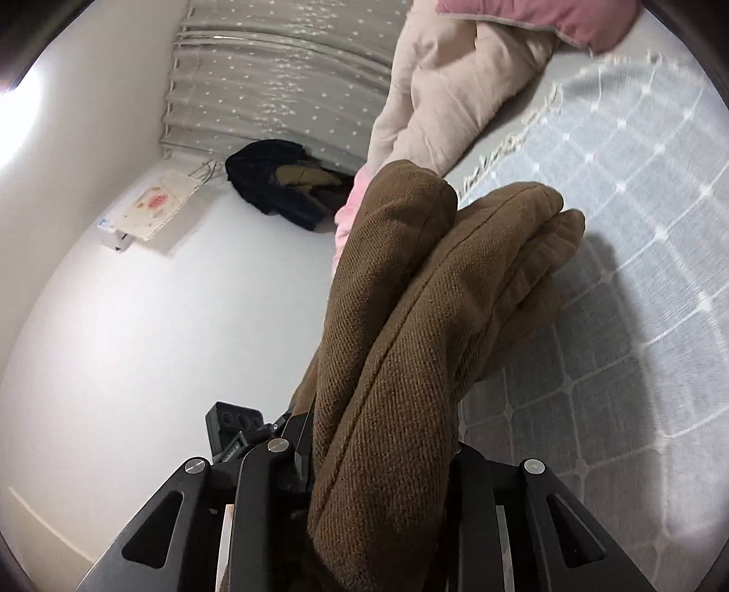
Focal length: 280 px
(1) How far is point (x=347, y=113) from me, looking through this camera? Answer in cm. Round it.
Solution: That's 151cm.
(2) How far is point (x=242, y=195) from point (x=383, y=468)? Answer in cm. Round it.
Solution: Just about 218cm.
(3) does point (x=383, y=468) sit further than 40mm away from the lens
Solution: yes
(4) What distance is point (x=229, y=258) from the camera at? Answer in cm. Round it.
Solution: 163cm, roughly.
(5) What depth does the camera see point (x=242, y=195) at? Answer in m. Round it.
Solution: Its depth is about 1.80m.
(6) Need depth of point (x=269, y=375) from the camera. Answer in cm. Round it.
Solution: Point (x=269, y=375) sits about 148cm away.
